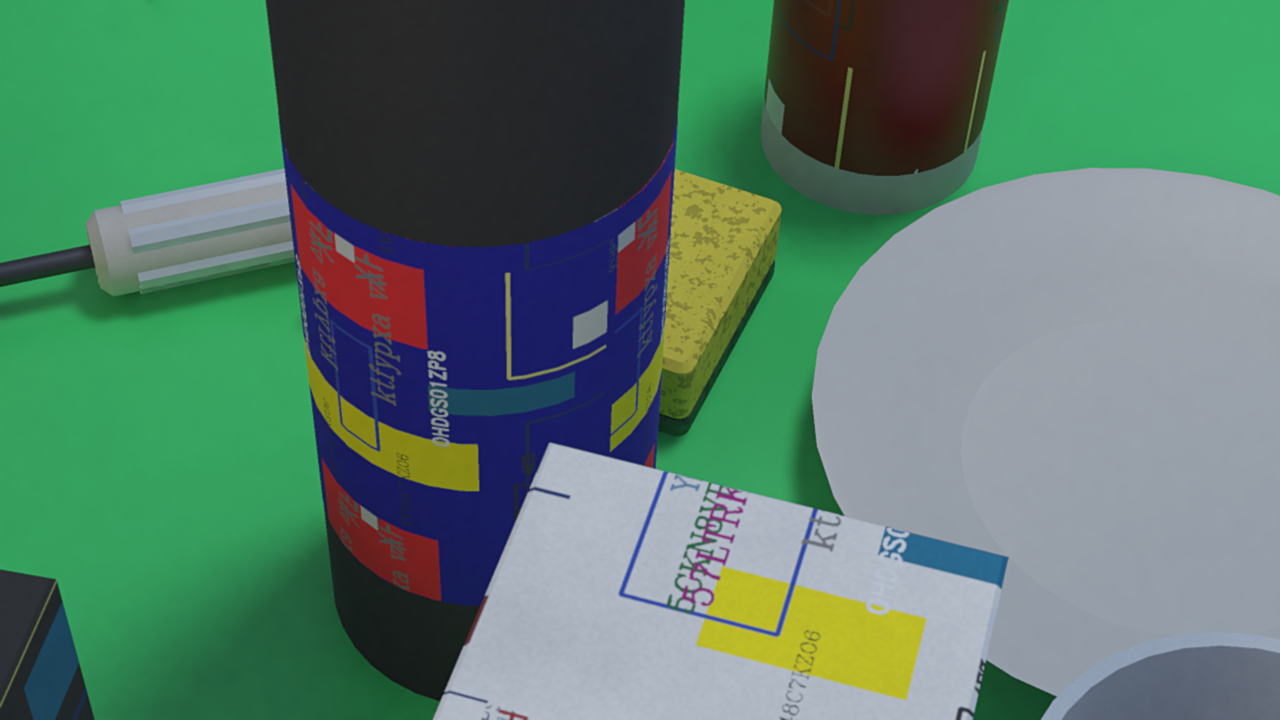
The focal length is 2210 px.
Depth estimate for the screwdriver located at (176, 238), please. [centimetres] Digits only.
57.6
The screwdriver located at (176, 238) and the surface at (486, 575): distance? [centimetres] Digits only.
15.8
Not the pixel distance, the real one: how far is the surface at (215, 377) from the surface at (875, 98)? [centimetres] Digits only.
18.9
